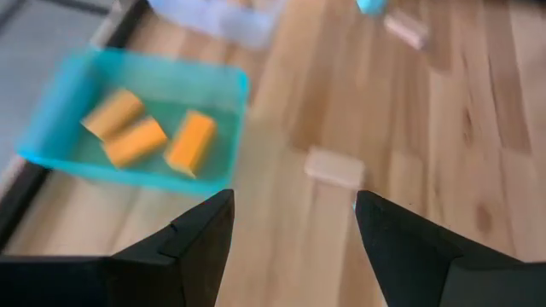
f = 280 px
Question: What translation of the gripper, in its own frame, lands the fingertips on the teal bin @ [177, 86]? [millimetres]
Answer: Measured from the fingertips in gripper coordinates, the teal bin @ [177, 86] lies 125 millimeters to the left, 22 millimeters up and 232 millimeters forward.

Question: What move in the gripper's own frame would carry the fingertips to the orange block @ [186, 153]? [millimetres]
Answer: It's 101 millimeters to the left, 37 millimeters down and 168 millimeters forward in the gripper's frame.

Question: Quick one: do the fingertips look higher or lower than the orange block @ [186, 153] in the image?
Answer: The fingertips are lower in the image.

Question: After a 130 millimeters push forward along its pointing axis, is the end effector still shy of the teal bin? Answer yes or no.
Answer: Yes

